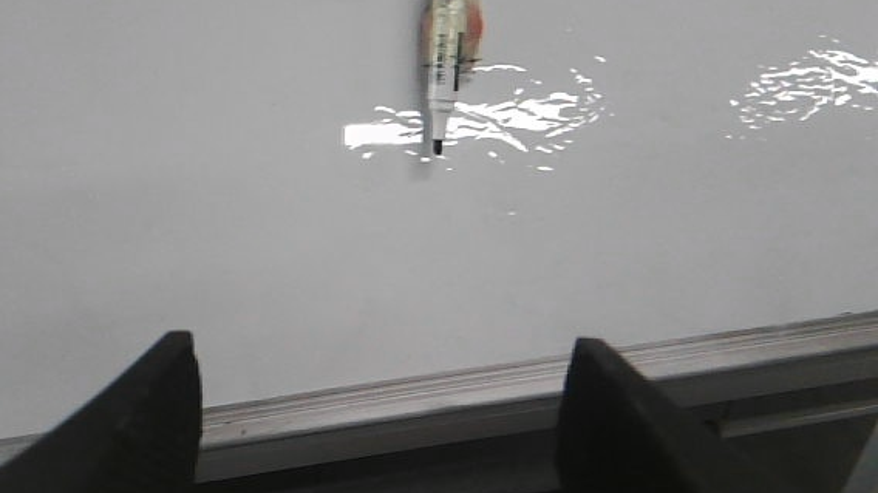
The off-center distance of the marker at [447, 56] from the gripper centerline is 3.3 cm right.
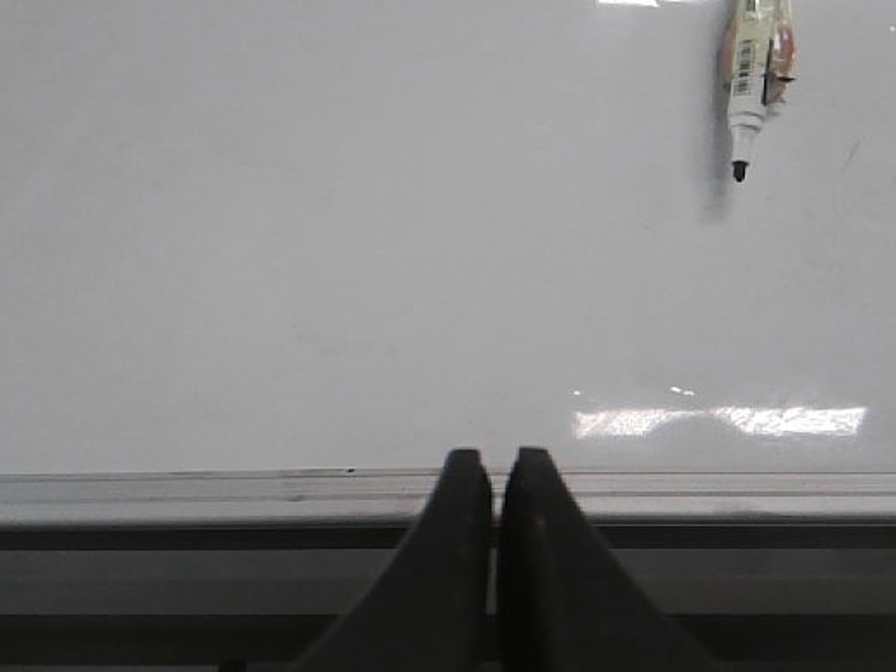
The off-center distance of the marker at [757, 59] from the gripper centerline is 10.6 cm right.
